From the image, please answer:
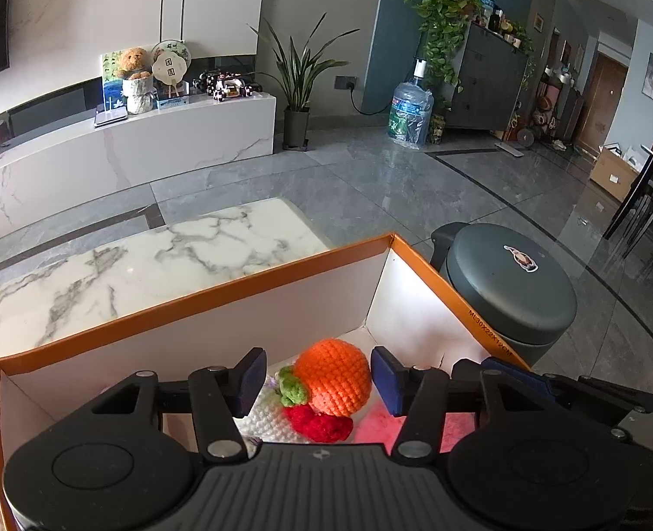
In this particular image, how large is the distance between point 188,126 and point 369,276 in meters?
1.257

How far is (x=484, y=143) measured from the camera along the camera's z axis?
7.935 feet

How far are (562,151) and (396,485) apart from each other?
4.925 m

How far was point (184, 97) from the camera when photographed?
1177mm

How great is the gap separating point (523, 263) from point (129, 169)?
1.377 metres

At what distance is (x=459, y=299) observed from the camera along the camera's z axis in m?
0.194

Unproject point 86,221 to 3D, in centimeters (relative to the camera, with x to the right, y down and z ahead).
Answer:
(-92.5, -18.1, 99.7)

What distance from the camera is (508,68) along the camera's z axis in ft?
6.724

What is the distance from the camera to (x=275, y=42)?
136.4cm

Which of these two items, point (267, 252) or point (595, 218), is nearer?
point (267, 252)

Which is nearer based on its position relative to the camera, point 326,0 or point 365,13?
point 326,0

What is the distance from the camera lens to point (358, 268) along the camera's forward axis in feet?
0.780

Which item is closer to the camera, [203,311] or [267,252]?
[203,311]

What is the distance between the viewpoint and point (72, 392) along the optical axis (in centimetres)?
14.8

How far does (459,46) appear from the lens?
1675 mm

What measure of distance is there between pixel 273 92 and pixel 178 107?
57.0 cm

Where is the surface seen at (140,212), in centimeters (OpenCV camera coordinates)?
(-70.1, -20.6, 107.0)

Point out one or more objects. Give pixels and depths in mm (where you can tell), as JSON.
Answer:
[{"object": "green-topped red strawberry", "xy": [319, 423]}, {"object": "crocheted orange", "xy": [336, 377], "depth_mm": 118}, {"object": "grey bin", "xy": [509, 288], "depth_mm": 397}, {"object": "orange-rimmed box", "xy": [189, 305], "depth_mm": 168}]
